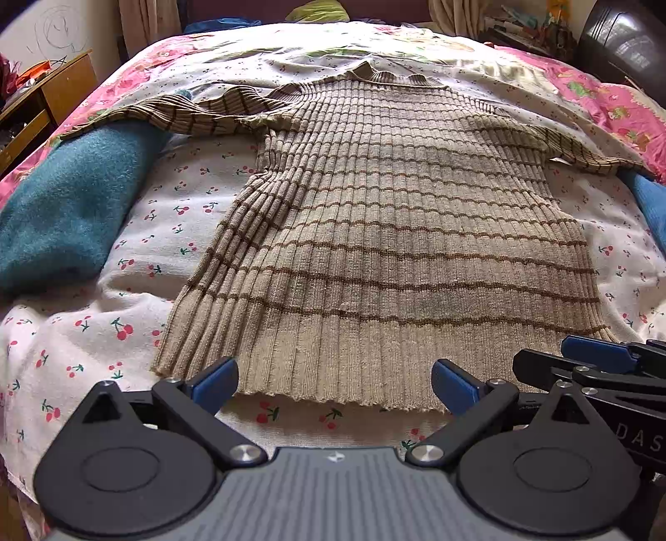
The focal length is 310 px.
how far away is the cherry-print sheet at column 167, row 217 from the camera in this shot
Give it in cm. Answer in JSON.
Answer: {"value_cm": 25.4}
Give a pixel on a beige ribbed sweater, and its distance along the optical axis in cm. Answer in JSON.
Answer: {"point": [375, 233], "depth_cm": 23.6}
